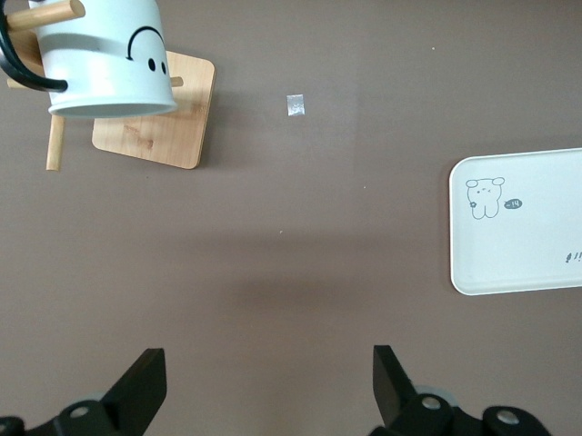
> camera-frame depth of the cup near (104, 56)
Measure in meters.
The depth is 0.239 metres.
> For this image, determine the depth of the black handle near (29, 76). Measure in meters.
That's 0.219 metres.
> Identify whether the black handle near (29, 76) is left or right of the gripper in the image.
Easy: left.
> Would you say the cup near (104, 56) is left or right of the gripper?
Left, no doubt.
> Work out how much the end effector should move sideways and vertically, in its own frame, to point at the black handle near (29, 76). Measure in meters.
Move the gripper 0.156 metres left and 0.148 metres up.
